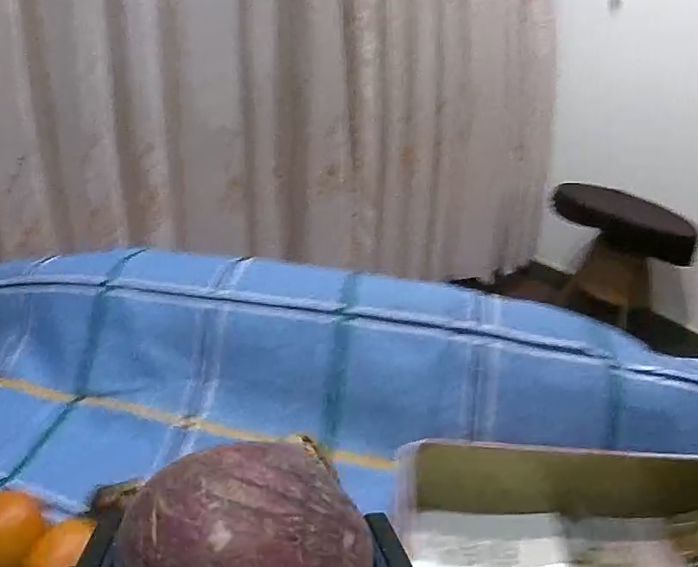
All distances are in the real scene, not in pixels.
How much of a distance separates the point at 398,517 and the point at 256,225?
45.21 inches

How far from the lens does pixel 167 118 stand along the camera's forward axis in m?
1.060

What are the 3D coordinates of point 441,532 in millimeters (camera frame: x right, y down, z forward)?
(46, 110, 221)

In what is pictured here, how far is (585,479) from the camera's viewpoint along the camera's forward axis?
0.721 ft

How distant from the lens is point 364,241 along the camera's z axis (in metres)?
1.498

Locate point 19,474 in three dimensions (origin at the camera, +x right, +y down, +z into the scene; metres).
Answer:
(-0.170, 0.096, 0.224)

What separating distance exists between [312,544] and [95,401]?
25.1 centimetres

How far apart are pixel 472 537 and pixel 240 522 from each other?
17.9 centimetres

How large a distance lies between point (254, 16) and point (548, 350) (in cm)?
108.9

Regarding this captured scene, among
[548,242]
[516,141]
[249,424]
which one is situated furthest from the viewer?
[548,242]

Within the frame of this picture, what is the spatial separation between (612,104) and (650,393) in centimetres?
227.5

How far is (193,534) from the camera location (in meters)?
0.075

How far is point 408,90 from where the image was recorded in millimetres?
1527

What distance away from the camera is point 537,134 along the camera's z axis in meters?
2.188

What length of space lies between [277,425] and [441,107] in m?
1.591

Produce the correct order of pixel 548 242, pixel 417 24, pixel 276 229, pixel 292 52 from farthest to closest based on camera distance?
1. pixel 548 242
2. pixel 417 24
3. pixel 276 229
4. pixel 292 52

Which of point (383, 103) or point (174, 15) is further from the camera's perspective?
point (383, 103)

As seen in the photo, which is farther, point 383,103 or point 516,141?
point 516,141

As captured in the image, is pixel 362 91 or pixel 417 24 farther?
pixel 417 24

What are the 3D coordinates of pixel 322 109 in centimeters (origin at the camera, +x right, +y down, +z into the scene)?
(-4.9, -42.9, 125.5)

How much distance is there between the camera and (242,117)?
1.140 m

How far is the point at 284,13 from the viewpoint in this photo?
3.821ft

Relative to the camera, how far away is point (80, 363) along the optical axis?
0.987 feet
